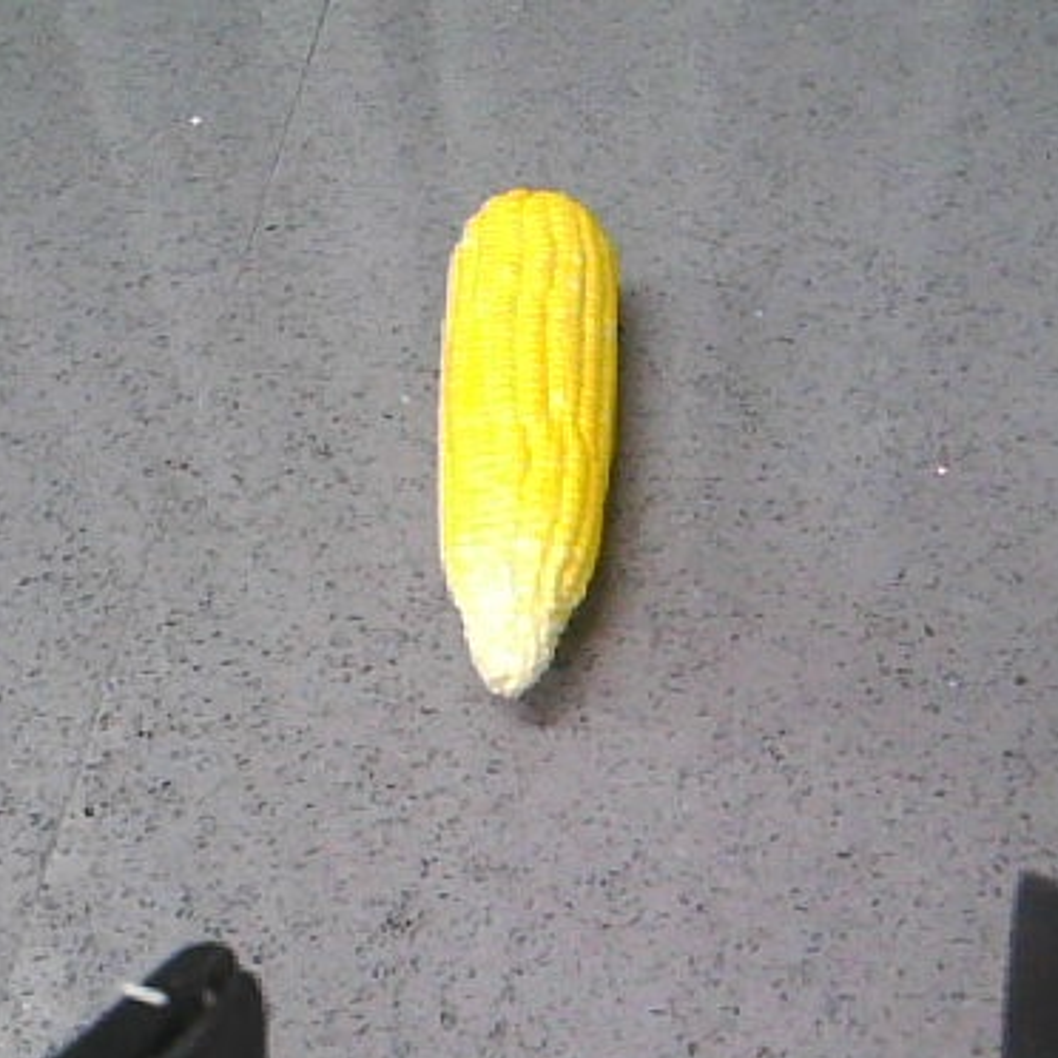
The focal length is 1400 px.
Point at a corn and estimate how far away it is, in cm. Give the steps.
Pixel: (533, 271)
Edge pixels: (443, 440), (613, 444)
Apparent size = sqrt((613 - 443)^2 + (444 - 440)^2) = 170 px
Real size ≈ 4.6 cm
Depth = focal length * real size / apparent size = 1400 * 4.6 / 170 = 37.9 cm
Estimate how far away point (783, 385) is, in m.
0.440
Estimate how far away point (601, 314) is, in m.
0.402
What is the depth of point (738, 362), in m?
0.447
